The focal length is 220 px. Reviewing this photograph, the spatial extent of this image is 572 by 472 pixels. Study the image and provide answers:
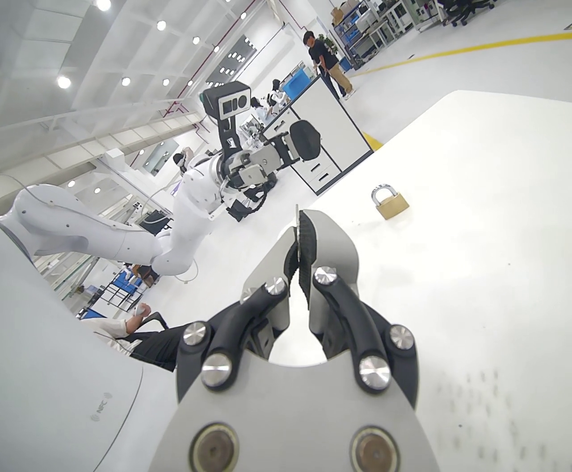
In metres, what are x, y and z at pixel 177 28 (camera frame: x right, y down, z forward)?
(-2.448, -3.915, 4.002)

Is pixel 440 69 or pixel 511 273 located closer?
pixel 511 273

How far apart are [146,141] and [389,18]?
6284mm

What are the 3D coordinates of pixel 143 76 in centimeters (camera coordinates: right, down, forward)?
(-332.0, -312.9, 426.9)

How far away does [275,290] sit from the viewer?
84mm

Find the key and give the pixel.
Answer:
[296,217]

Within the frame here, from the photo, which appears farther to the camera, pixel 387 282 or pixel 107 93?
pixel 107 93

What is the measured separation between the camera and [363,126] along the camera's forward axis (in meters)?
3.011

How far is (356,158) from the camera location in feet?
8.261

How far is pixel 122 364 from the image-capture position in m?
0.333

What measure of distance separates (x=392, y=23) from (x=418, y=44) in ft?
4.766

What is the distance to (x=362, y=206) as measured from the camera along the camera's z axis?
0.464m

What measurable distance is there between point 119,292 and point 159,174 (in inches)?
118.13

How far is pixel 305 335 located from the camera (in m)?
0.335

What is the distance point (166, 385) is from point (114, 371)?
9.4 cm

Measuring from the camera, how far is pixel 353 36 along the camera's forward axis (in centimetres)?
494.5

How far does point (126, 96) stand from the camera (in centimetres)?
430.4
